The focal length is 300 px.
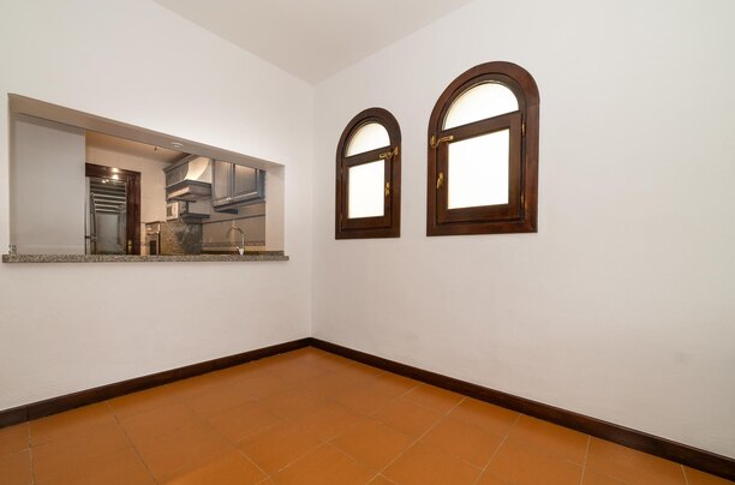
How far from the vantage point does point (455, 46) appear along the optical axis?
2338mm

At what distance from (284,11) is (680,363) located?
344 cm

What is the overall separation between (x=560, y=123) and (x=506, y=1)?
982mm

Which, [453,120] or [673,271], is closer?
[673,271]

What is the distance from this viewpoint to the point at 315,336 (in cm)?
344

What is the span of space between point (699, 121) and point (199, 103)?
3329 mm

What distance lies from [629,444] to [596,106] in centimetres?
191

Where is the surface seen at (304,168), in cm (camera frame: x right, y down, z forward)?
(-72, -84, 343)

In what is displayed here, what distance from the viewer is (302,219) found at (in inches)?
134

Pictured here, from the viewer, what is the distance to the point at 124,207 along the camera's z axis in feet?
15.6

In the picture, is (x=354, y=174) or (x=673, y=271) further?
(x=354, y=174)

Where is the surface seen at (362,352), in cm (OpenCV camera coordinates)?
(-5, 108, 296)

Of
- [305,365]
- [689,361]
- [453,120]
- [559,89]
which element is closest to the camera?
[689,361]

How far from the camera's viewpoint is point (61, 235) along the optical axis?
2432mm

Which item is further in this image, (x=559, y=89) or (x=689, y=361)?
(x=559, y=89)

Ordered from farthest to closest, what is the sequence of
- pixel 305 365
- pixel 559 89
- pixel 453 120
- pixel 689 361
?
1. pixel 305 365
2. pixel 453 120
3. pixel 559 89
4. pixel 689 361

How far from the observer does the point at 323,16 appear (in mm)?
2433

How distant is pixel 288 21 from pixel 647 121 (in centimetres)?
261

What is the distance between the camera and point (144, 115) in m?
2.25

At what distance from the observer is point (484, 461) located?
4.99 feet

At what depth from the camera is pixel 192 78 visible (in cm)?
252

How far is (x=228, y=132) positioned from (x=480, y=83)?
2197 millimetres

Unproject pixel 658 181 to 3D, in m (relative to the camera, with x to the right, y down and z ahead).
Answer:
(1.54, -0.32, 1.60)
